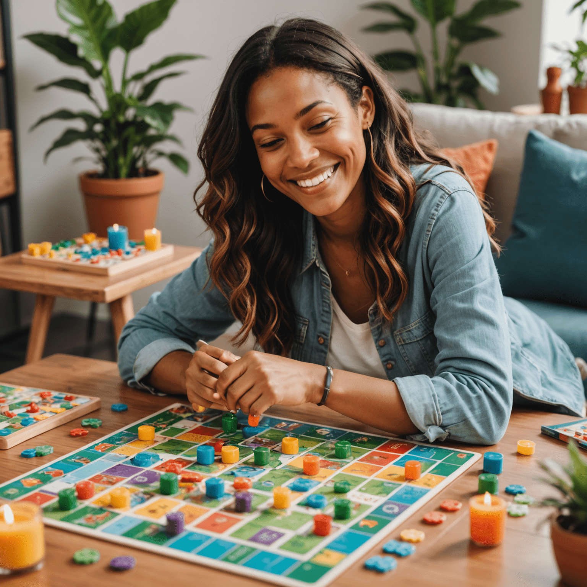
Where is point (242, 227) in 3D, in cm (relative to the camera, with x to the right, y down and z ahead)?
(-11, -14, 153)

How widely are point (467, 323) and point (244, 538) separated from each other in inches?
22.4

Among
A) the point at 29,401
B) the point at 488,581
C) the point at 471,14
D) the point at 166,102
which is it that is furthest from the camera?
the point at 166,102

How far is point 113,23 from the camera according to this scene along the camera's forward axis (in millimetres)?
3168

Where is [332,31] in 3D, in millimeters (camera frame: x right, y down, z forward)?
(76, -506, 1389)

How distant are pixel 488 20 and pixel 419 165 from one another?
7.13 ft

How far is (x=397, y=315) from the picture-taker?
1.44 meters

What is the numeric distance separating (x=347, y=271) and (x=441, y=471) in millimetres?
571

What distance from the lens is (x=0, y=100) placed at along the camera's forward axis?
12.0ft

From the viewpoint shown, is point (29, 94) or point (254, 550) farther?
point (29, 94)

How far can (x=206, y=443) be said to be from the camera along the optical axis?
121 cm

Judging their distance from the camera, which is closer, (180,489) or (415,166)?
(180,489)

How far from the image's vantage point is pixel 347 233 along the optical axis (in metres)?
1.56

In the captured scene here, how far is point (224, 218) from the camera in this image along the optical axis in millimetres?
1512

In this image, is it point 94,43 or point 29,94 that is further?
point 29,94

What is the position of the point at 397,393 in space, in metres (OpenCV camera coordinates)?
(0.18, 0.17, 1.24)

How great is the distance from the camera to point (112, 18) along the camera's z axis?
125 inches

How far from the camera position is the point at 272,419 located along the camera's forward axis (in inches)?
51.7

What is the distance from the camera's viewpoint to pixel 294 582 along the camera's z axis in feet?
2.62

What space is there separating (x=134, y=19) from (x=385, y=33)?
48.1 inches

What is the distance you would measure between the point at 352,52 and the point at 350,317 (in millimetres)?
541

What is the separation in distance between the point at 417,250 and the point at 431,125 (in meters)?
1.46

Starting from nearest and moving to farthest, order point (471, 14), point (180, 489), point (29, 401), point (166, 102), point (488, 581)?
point (488, 581), point (180, 489), point (29, 401), point (471, 14), point (166, 102)
